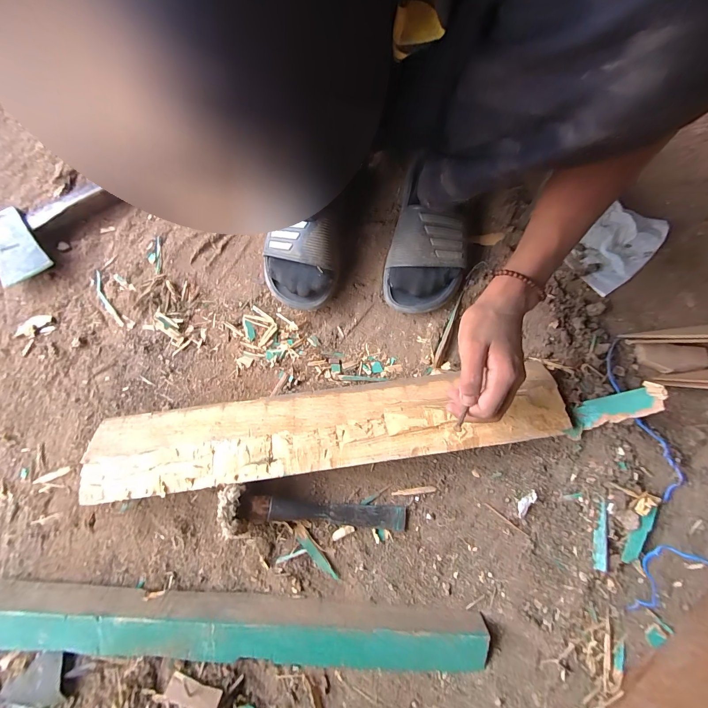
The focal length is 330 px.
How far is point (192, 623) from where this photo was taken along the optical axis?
13.32 inches

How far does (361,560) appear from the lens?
0.384 meters

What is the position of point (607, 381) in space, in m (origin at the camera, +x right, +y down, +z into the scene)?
(0.324, 0.035, 0.417)

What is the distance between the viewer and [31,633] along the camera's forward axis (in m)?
0.336

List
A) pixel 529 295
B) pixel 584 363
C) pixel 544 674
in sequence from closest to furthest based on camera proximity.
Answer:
1. pixel 529 295
2. pixel 544 674
3. pixel 584 363

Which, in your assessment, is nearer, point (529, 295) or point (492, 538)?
point (529, 295)

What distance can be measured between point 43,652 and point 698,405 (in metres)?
0.844

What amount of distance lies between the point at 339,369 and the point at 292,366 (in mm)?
64

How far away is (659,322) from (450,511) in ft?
1.368

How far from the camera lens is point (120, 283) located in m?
0.475

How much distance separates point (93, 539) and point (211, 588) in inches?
5.97

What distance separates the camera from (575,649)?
0.352 metres

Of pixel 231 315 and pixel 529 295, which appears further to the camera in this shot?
pixel 231 315

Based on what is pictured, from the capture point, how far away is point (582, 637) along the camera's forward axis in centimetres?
35.5

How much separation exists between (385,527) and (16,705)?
1.390 ft

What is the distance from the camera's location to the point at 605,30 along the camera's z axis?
5.11 inches

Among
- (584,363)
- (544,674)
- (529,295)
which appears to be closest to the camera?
(529,295)

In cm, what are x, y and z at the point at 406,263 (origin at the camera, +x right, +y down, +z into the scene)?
(7.2, -12.4, 44.8)

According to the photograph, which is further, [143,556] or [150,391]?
[150,391]

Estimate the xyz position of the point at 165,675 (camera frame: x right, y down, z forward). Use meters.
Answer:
(-0.200, 0.340, 0.346)

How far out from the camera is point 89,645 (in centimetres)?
34.4

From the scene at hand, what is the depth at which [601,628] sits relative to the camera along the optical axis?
35.7 centimetres

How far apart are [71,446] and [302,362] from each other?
1.011 ft
